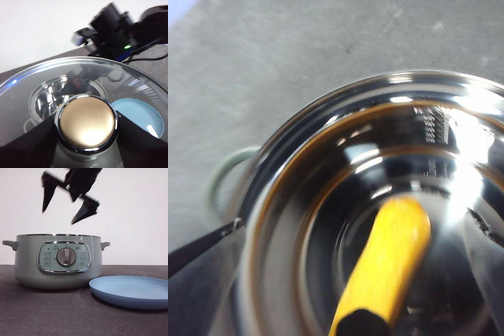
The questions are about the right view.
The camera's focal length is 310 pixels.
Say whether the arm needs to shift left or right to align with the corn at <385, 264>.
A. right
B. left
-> A
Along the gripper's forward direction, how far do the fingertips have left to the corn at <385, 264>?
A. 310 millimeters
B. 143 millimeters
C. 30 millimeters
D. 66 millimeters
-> D
